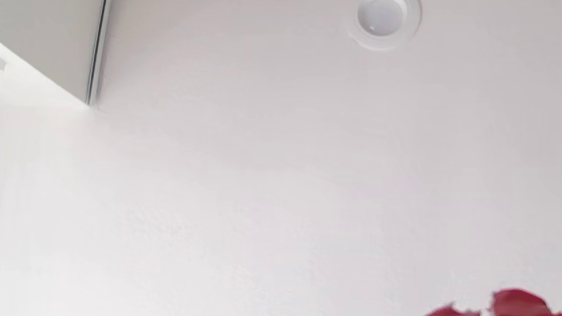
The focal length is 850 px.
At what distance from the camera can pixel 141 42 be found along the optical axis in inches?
23.65

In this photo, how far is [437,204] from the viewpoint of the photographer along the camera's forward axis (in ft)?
1.745

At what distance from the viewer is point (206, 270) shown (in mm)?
556

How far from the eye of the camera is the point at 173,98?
0.586 metres

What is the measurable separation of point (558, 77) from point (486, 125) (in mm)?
58

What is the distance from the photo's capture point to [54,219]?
1.934 feet

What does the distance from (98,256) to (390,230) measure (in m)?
0.207

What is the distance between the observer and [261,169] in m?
0.561

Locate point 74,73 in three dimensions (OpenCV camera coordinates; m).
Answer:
(-0.146, -0.057, 0.561)

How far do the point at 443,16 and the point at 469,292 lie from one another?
186 millimetres

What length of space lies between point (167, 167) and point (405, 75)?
0.175 meters

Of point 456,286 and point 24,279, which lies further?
point 24,279

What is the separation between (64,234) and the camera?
586 millimetres

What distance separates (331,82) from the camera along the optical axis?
0.563 metres

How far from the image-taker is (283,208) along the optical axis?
55.3cm

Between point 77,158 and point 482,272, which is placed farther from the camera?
point 77,158

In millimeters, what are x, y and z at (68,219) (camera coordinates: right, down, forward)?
(-157, 44, 587)

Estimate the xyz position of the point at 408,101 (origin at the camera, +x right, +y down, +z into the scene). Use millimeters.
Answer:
(84, -37, 549)

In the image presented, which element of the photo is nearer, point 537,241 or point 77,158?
point 537,241

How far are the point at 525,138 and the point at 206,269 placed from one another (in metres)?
0.227

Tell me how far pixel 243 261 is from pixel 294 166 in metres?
0.072
